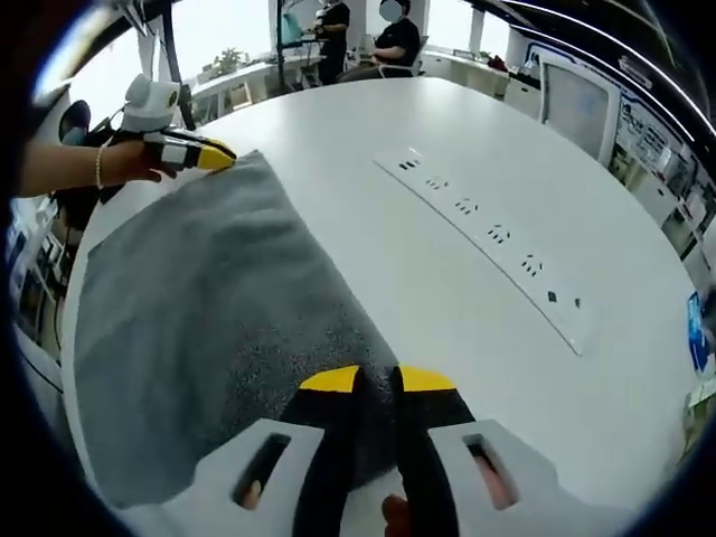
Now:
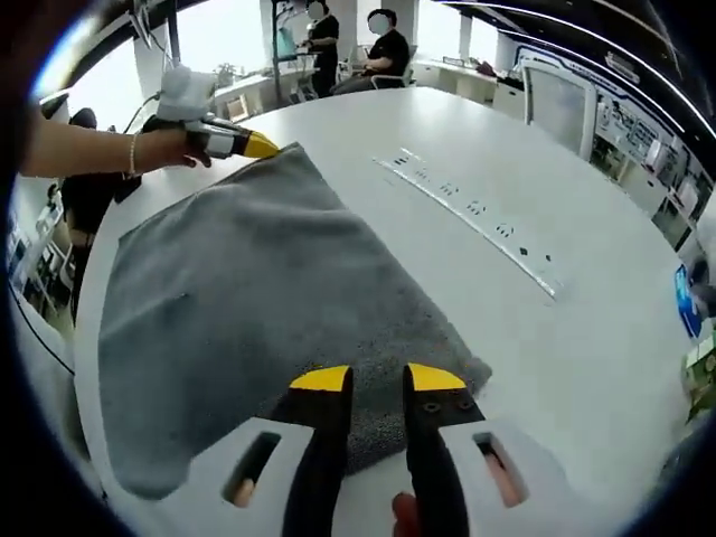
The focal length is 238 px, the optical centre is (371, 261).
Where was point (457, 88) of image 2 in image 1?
[467, 81]
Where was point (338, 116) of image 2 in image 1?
[334, 107]
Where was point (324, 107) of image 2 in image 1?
[324, 97]
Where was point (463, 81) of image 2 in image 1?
[474, 74]
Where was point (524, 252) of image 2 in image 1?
[544, 293]
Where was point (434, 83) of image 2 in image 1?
[444, 74]
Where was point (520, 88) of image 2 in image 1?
[534, 85]
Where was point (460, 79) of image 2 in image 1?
[471, 73]
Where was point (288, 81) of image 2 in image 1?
[292, 68]
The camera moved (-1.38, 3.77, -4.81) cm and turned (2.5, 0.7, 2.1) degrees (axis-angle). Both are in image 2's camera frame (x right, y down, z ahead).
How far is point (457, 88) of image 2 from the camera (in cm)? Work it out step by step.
In image 1: (467, 81)
Lens distortion: too large to triangulate
Estimated depth ~ 236.1 cm
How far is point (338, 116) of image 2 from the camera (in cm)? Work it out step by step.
In image 1: (334, 107)
Lens distortion: too large to triangulate
Estimated depth ~ 44.8 cm
